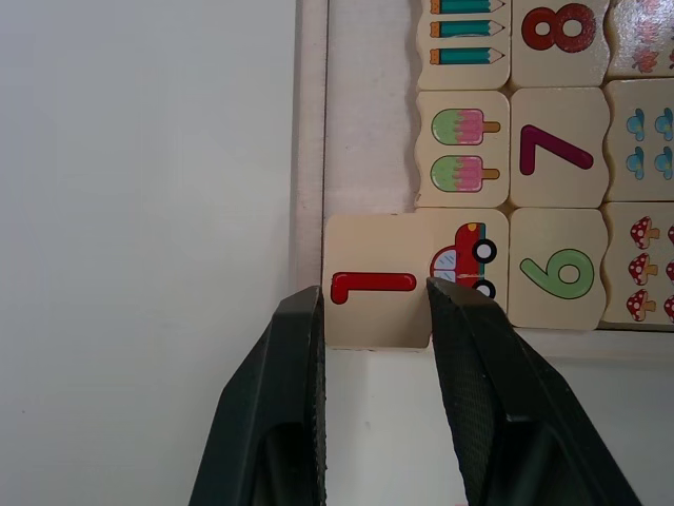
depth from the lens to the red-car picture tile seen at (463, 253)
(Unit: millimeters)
125 mm

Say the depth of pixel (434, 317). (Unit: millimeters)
96 mm

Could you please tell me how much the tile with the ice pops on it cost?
I'm afraid the photo doesn't show its price.

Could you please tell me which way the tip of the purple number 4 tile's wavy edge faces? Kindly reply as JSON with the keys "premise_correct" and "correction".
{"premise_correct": false, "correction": "The purple number on the tile is a 7, not a 4."}

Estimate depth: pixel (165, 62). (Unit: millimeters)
139 mm

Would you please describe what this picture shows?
A dark two-fingered gripper is positioned at a tile with a red number 1, beside other number and picture tiles in a pale tray on a light surface.

